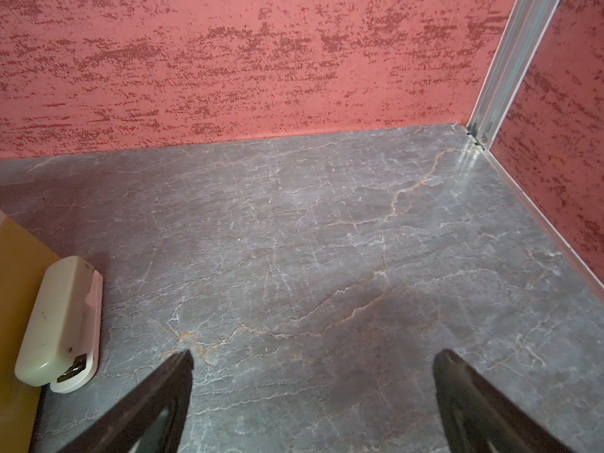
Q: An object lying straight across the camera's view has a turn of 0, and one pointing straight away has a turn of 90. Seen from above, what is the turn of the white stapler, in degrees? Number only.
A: 67
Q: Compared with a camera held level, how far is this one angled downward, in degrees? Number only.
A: 47
